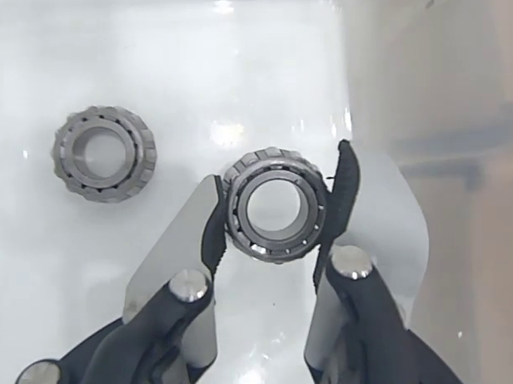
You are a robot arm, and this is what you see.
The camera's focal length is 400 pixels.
| estimated width of the metal roller bearing near (x=120, y=124) | 4 cm |
| the metal roller bearing near (x=120, y=124) depth value | 15 cm |
